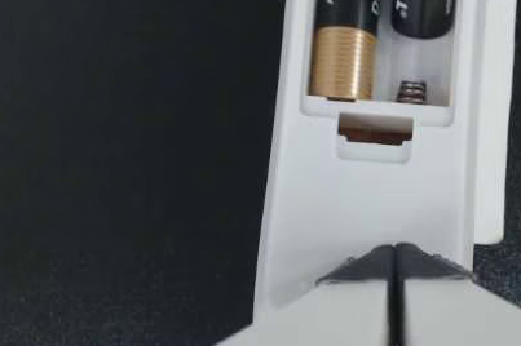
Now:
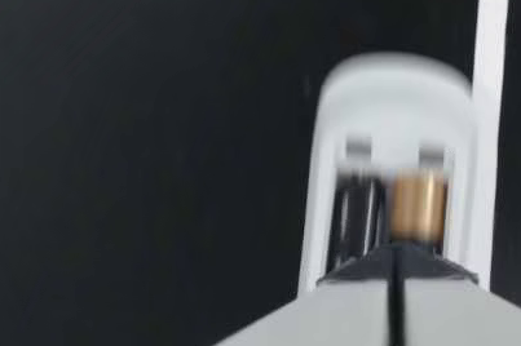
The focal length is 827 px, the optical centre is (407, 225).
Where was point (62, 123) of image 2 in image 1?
out of view
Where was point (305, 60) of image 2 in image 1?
out of view
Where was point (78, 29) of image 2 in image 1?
out of view
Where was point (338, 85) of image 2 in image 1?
out of view
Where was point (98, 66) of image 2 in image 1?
out of view
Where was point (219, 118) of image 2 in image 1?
out of view
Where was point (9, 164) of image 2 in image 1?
out of view
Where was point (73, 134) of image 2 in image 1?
out of view
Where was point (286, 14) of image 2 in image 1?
out of view
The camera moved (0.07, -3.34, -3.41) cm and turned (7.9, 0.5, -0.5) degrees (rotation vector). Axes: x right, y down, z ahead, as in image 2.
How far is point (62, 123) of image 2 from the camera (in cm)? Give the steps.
Same point in image 1: out of view, so can't triangulate
Estimated depth ~ 24.1 cm
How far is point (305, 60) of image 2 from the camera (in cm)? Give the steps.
Same point in image 1: out of view, so can't triangulate
Estimated depth ~ 24.7 cm
